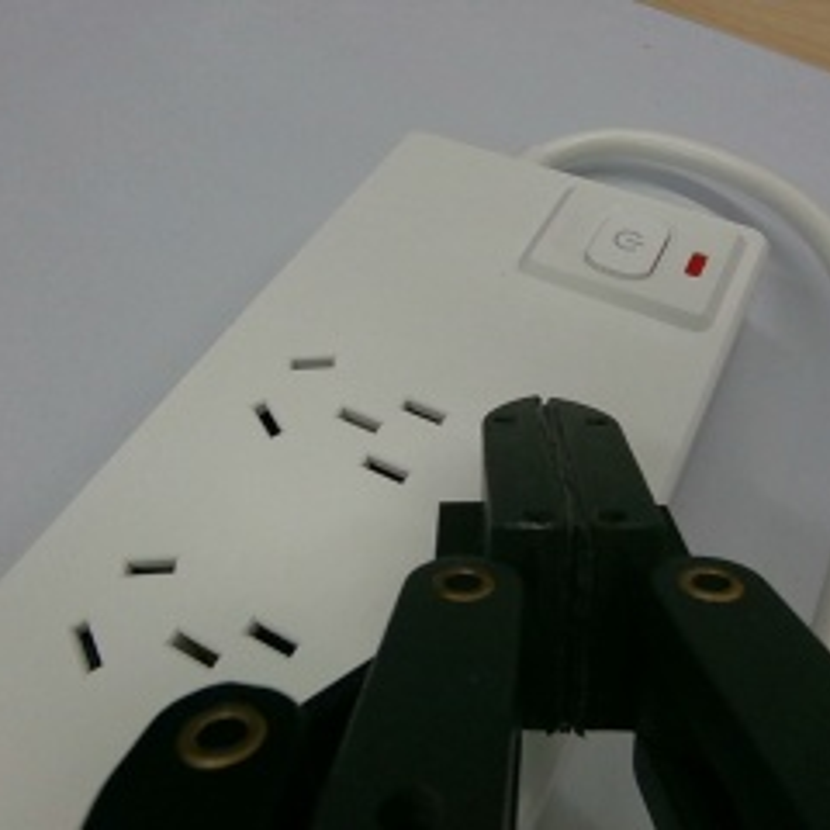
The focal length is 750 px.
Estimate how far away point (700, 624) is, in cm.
6.5
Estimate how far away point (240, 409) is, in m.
0.13
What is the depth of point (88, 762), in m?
0.10
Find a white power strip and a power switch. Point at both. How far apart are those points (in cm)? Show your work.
White power strip: pixel (499, 285), depth ~ 14.4 cm
Power switch: pixel (631, 236), depth ~ 14.7 cm
Difference in the image plane ~ 2.8 cm
Depth difference = 14.7 - 14.4 = 0.3 cm
Total distance = sqrt(difference in the image plane**2 + depth difference**2) = sqrt(2.8**2 + 0.3**2) = 2.8 cm
